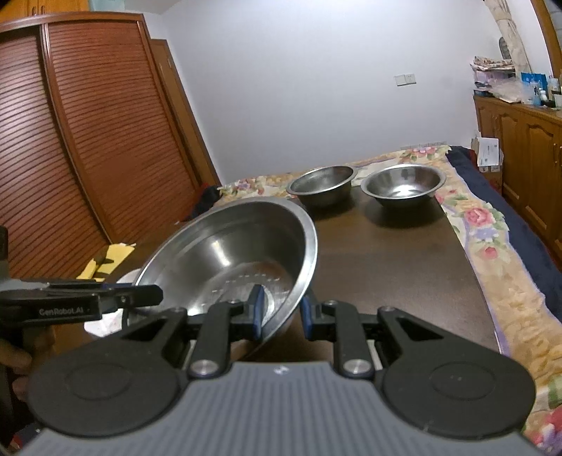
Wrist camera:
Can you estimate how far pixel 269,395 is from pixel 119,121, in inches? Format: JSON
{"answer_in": 54.6}
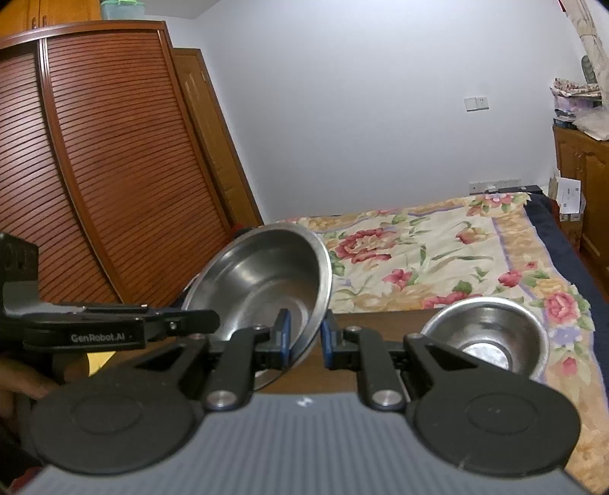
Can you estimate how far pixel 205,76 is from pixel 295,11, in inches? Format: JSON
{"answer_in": 37.8}
